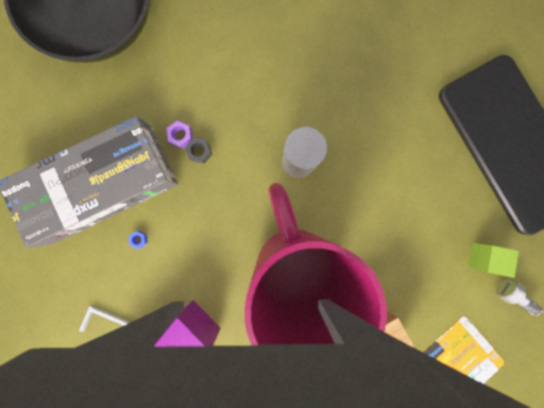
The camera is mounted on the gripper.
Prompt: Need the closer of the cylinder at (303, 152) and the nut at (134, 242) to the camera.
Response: The cylinder, I think.

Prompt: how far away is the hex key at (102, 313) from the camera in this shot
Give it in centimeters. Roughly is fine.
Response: Roughly 23 cm.

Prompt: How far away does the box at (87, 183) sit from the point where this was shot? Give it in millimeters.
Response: Depth: 213 mm.

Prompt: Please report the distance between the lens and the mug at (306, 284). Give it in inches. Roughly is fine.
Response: It's about 9 in away.

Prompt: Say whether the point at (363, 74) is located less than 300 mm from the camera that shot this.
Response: yes

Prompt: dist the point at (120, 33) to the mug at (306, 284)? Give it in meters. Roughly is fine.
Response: I'd say 0.28 m.

